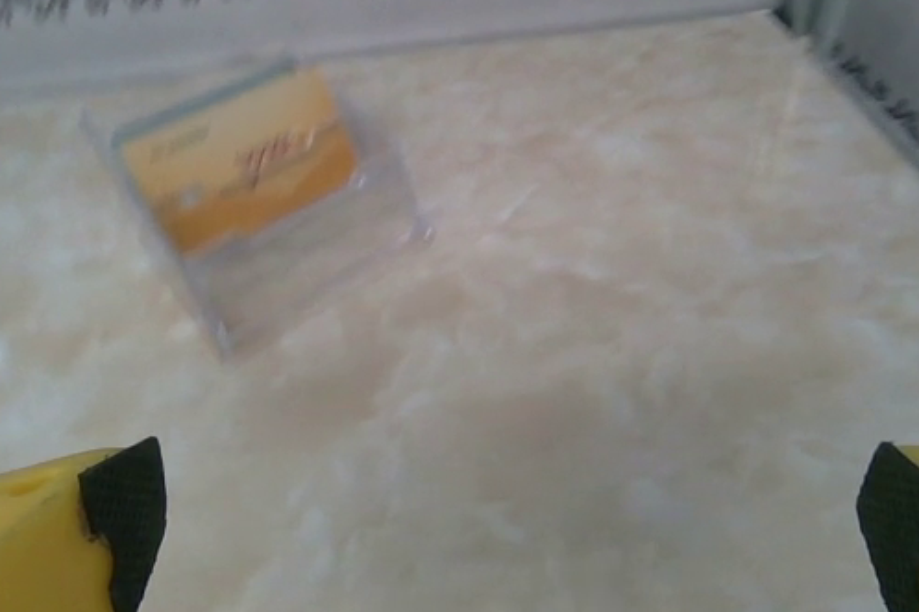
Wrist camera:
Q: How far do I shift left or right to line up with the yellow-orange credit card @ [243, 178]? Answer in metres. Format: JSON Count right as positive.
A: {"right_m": -0.115}
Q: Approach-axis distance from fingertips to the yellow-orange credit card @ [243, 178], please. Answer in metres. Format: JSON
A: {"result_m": 0.225}
